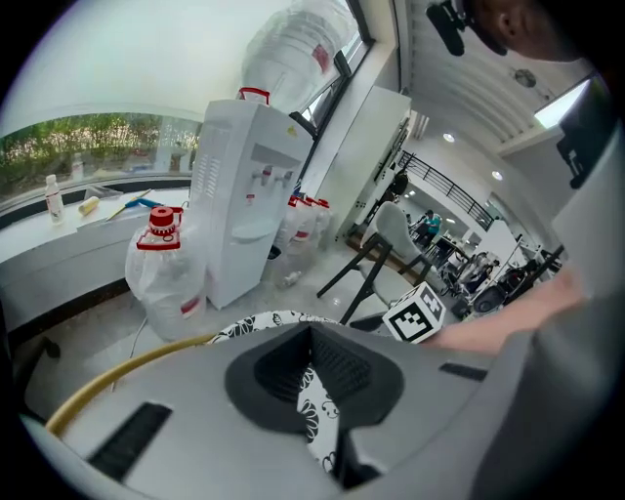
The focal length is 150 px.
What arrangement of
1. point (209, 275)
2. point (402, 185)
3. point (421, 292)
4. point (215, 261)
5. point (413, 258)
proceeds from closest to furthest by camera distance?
point (421, 292)
point (215, 261)
point (209, 275)
point (413, 258)
point (402, 185)

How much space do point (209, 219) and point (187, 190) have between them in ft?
1.735

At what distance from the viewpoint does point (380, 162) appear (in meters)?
1.267

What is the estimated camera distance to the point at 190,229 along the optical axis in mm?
370

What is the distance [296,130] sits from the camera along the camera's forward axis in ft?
1.236

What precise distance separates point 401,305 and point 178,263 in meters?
0.503

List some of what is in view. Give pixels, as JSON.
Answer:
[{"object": "cushion", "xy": [255, 324]}]

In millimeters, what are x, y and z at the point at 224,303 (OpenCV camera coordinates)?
(-432, 257, 639)

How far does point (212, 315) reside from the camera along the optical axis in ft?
1.965

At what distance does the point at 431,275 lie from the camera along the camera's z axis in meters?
2.299

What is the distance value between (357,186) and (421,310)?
4.583 ft

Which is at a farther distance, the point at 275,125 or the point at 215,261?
the point at 215,261

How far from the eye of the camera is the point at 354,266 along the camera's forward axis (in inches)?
31.29

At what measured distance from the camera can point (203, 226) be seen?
1.458 feet

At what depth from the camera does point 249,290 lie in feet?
2.694

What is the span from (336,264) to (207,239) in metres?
1.307

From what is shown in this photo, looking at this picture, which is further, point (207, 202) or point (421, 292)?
point (207, 202)

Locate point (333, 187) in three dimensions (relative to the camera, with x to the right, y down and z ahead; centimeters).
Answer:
(22.3, -65.4, 144.4)
